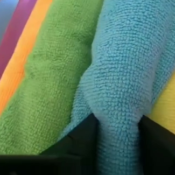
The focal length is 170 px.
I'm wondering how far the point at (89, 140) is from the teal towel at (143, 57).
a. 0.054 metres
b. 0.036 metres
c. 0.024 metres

a

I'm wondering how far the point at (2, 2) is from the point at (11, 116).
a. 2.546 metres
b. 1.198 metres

a

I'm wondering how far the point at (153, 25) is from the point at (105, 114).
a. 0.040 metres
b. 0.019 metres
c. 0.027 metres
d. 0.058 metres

d

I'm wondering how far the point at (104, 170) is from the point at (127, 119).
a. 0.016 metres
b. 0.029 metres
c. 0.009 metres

b

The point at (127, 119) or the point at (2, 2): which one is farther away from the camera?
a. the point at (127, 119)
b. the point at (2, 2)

b

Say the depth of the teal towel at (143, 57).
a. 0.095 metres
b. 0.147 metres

a

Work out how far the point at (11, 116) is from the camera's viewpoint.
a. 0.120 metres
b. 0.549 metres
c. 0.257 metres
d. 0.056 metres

a

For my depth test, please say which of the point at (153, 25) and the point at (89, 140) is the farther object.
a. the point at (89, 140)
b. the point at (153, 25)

b

